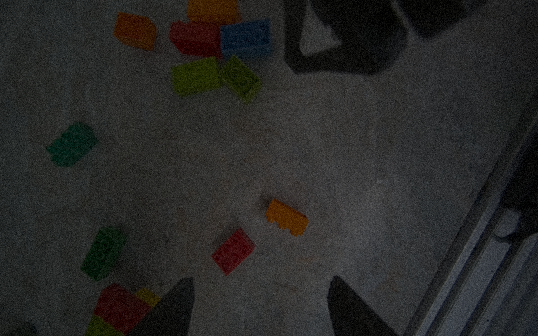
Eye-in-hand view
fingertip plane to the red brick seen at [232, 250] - 107 mm.
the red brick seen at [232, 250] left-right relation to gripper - Left.
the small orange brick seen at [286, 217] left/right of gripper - Right.
